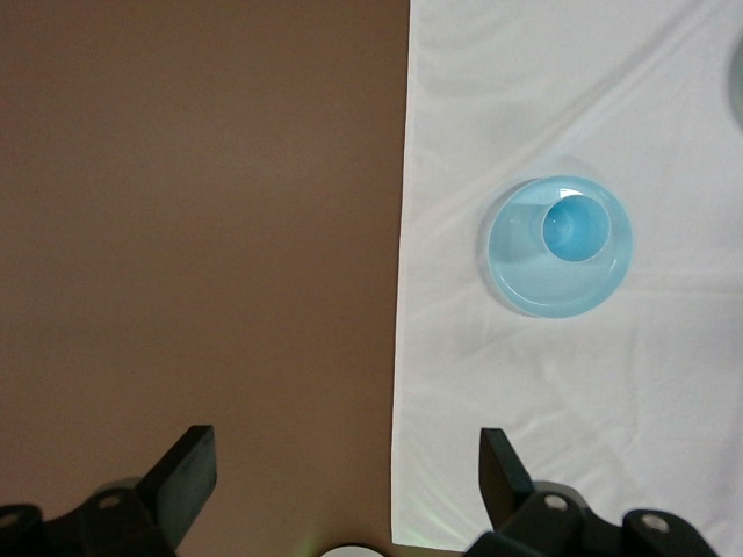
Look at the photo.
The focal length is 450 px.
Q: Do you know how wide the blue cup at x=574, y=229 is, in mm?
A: ~85 mm
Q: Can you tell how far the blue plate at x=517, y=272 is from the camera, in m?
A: ~0.598 m
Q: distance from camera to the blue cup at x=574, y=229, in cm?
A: ~57.9 cm
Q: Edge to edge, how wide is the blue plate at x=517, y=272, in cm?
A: ~19.7 cm
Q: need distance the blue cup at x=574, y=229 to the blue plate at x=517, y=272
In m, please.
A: ~0.090 m
